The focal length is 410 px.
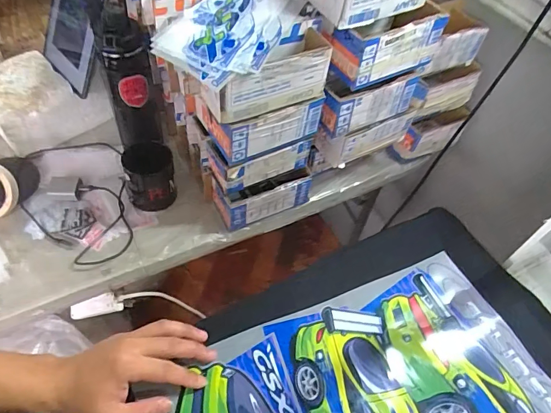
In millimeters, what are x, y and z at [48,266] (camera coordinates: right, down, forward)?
(-361, 95, 657)

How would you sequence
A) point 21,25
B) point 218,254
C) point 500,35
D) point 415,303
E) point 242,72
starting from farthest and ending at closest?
point 218,254 → point 21,25 → point 500,35 → point 415,303 → point 242,72

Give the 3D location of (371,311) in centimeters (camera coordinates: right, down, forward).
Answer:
(11.8, 12.8, 50.4)

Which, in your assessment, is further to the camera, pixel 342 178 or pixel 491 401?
pixel 342 178

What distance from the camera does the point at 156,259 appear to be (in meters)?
0.682

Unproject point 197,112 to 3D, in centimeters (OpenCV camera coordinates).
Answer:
(-11.7, -14.1, 62.2)

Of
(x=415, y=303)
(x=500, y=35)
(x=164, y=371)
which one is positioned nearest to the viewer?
(x=164, y=371)

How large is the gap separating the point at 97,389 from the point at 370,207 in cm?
88.3

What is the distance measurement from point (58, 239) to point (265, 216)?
350 millimetres

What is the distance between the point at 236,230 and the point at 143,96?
0.900 ft

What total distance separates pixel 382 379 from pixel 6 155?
778 millimetres

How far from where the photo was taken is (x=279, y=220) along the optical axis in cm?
75.7

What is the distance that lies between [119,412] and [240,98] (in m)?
0.356

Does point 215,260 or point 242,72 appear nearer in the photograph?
point 242,72

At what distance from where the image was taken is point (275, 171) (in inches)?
26.30

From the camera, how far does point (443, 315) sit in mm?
508

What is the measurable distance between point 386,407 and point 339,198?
0.426 meters

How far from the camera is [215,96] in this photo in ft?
1.593

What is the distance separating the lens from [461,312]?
20.10 inches

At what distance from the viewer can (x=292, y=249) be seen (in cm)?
152.0

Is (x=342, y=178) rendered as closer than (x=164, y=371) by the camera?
No

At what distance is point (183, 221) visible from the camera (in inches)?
28.60

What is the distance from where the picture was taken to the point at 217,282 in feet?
5.041
